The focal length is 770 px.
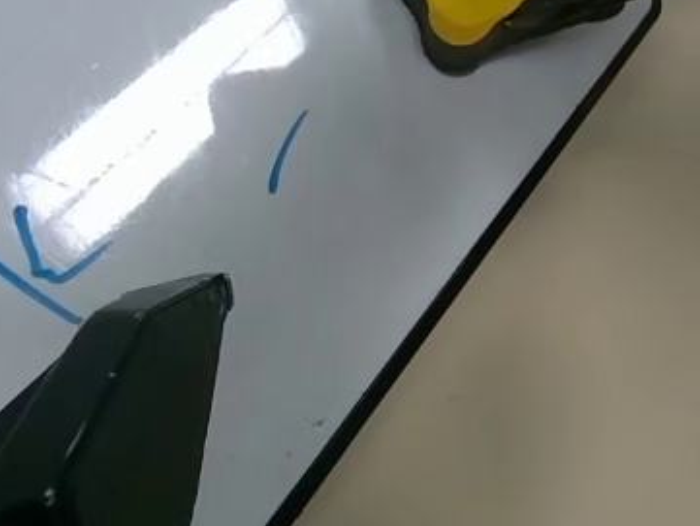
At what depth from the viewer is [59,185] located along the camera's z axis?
0.156m

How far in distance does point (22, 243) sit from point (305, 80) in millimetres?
77

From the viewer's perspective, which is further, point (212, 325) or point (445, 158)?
point (445, 158)

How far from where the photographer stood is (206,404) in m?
0.099

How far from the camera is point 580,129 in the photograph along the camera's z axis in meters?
0.249

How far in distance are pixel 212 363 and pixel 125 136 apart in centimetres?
8.1

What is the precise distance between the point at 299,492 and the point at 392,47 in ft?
0.380

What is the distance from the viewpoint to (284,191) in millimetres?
180

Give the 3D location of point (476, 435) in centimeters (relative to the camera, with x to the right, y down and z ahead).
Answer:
(3.1, 4.3, 18.9)

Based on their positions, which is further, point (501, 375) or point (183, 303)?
point (501, 375)

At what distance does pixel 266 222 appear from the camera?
0.176m

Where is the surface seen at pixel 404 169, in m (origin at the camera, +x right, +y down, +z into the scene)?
(0.014, -0.024, 0.199)

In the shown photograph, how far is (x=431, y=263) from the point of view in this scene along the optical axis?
0.648 ft

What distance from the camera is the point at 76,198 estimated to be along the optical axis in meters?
0.157

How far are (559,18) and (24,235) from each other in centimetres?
14.1

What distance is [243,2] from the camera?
0.187 metres

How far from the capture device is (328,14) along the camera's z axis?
19.8 centimetres

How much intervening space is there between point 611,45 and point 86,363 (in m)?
0.221

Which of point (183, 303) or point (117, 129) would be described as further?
point (117, 129)

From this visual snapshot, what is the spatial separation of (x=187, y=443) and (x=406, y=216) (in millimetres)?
118

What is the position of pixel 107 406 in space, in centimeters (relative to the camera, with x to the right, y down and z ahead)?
(-2.0, 1.2, 6.8)
